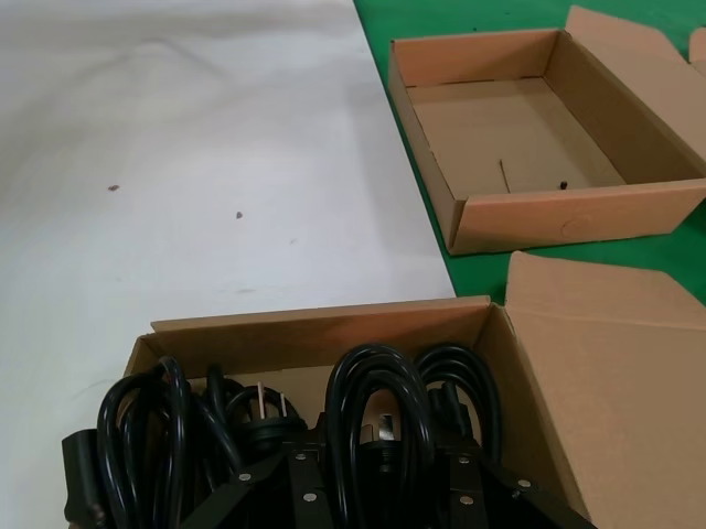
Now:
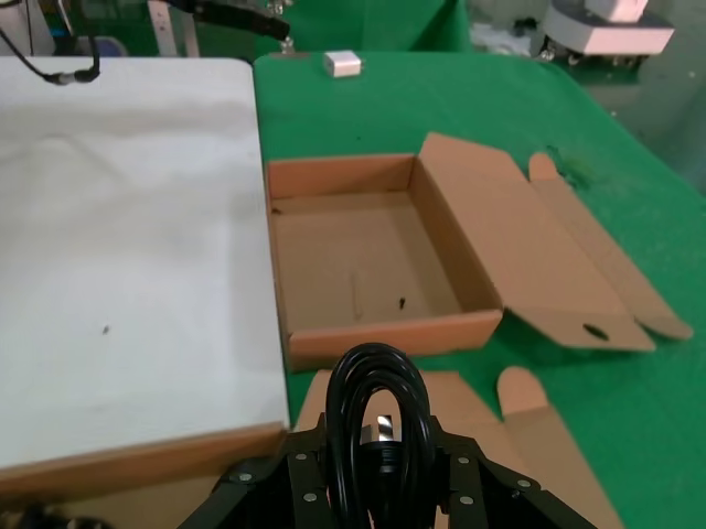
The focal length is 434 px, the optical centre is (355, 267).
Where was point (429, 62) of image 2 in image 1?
out of view
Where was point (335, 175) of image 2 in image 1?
[465, 57]
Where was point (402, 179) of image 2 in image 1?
[540, 62]
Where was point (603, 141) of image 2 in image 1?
out of view
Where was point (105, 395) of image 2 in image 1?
[250, 277]
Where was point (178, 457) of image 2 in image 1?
[363, 325]
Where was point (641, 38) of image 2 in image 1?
out of view
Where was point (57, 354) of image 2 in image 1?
[193, 238]
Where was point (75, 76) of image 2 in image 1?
out of view
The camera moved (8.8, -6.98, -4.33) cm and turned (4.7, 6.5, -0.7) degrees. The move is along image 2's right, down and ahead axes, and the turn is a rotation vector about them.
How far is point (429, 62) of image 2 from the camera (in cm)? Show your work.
Match in image 1: out of view, so can't triangulate
Depth ≈ 84.5 cm
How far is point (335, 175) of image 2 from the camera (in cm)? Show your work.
Match in image 1: (465, 57)
Lens distortion: small
Without the rotation = (465, 57) rotated by (-4.7, -6.5, 0.7) degrees = (413, 104)
Parallax in x = 413 − 335 = 78 px
Pixels from centre = 413 − 355 = 58 px
Depth = (focal length × move right − pixels from centre × move ahead) / parallax = (434 × 8.8 − 58 × (-4.33)) / 78 = (3819.2 − (-251.14)) / 78 = 4070.34 / 78 = 52.2 cm
